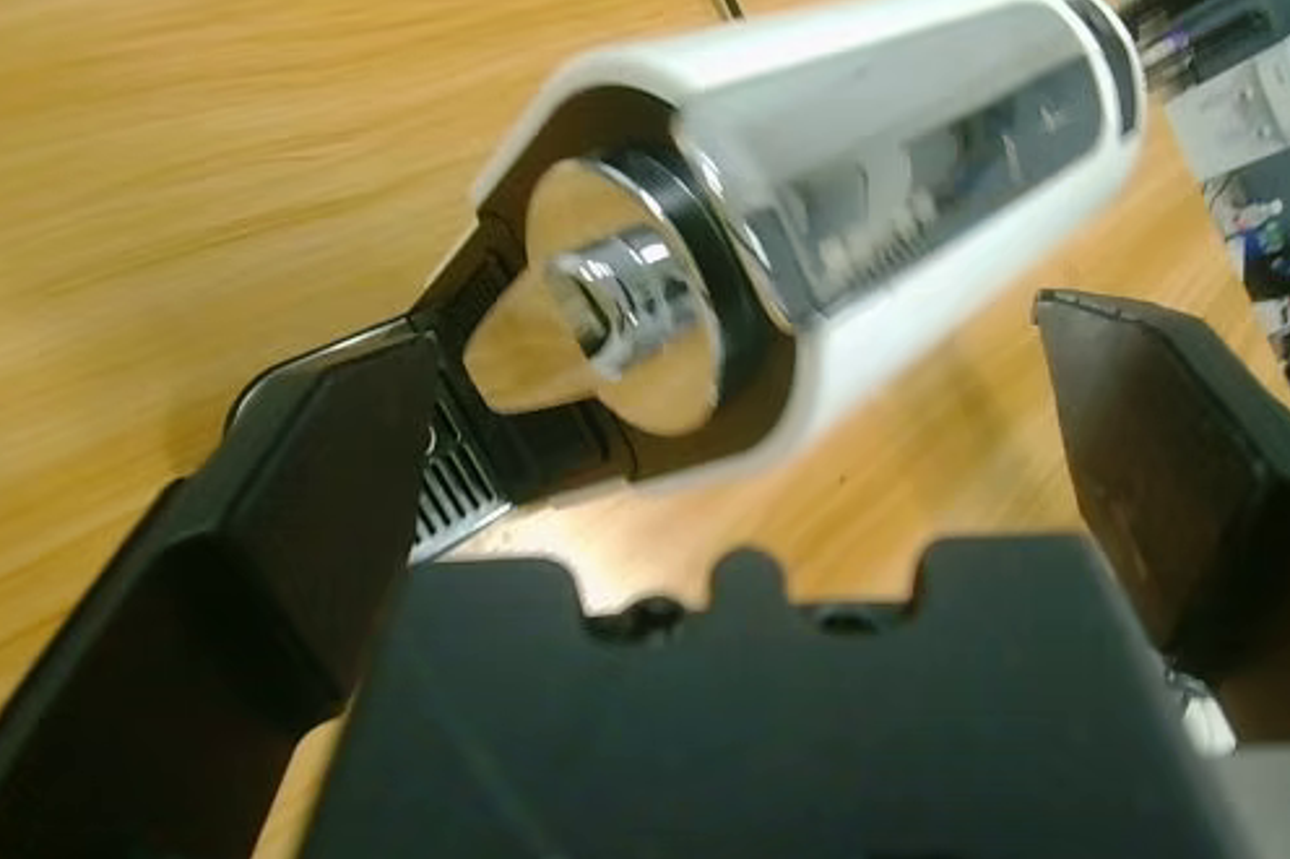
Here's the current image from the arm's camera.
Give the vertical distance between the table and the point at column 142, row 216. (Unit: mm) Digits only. 0
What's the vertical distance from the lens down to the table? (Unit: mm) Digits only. 317
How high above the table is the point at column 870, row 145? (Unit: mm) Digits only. 218
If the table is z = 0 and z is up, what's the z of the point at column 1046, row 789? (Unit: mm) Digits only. 289
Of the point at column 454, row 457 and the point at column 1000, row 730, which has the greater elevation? point at column 1000, row 730
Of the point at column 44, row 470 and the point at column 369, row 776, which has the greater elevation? point at column 369, row 776
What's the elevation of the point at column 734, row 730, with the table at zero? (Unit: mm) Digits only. 277
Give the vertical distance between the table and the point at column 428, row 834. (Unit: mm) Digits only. 269
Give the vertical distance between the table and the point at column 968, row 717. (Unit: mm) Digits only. 285
